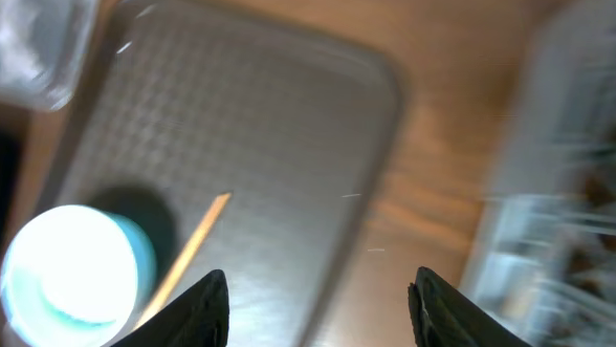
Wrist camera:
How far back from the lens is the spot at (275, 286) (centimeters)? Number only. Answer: 30.3
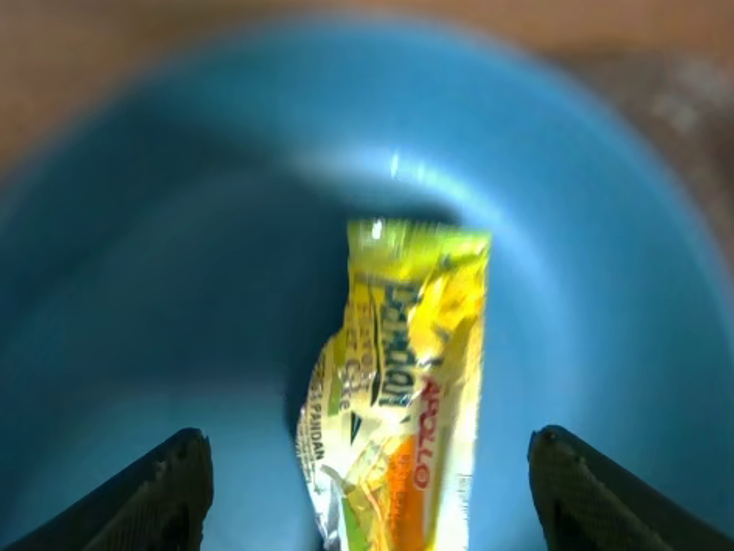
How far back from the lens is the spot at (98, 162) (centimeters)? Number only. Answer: 12.2
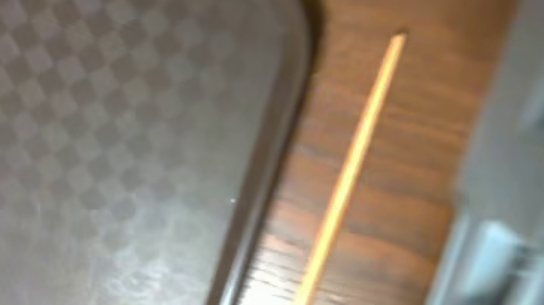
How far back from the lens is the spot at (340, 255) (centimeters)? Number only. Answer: 24.7
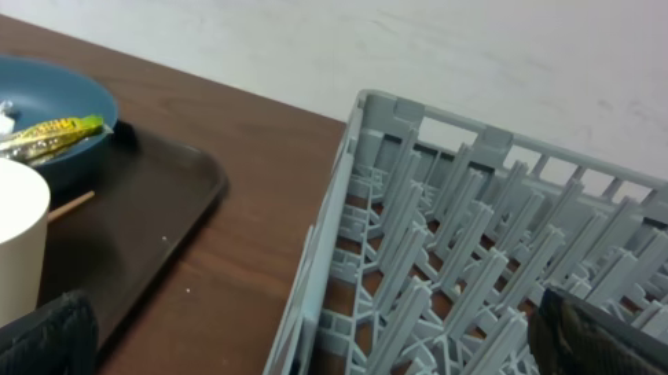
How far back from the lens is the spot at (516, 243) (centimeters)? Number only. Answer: 40.7
